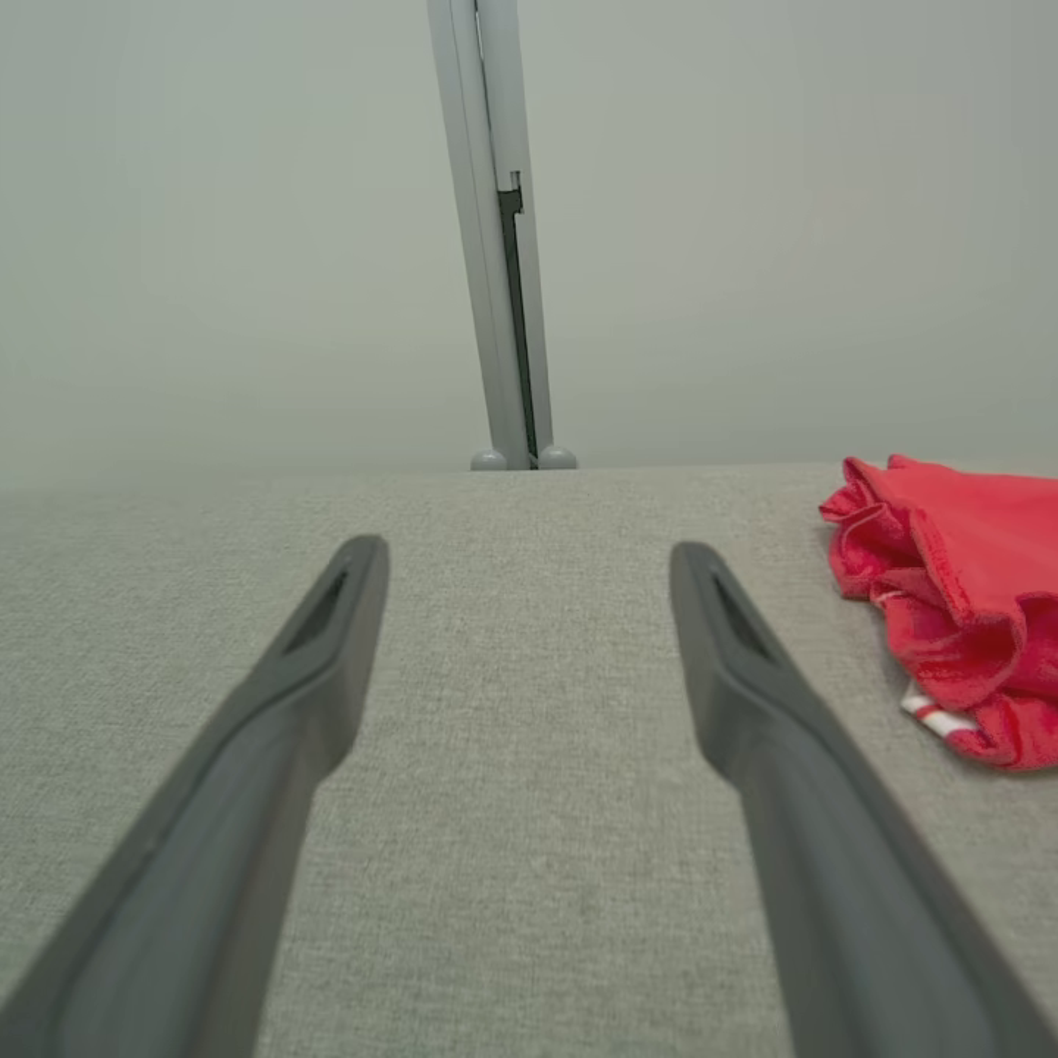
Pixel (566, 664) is 0.0cm above the table.
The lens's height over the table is 19.1cm.
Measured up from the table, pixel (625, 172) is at 11.7cm.
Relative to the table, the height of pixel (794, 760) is 12.9cm.
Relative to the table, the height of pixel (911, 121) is 14.0cm.
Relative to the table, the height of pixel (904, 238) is 5.3cm.
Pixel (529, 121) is 16.1cm above the table.
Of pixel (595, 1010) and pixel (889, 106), pixel (889, 106) is higher.
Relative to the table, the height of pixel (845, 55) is 18.8cm.
